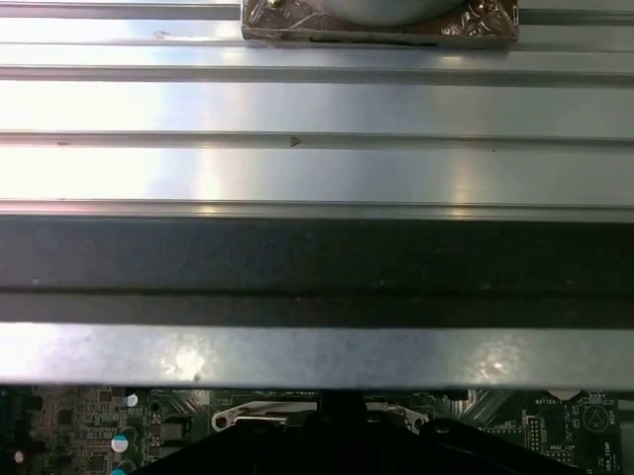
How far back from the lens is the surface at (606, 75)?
approx. 9.1 inches

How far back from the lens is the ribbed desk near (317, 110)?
approx. 9.0 inches

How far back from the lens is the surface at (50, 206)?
approx. 8.7 inches

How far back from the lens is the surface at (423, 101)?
approx. 9.1 inches

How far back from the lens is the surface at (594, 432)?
approx. 7.3 inches

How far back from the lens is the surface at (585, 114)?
approx. 9.1 inches

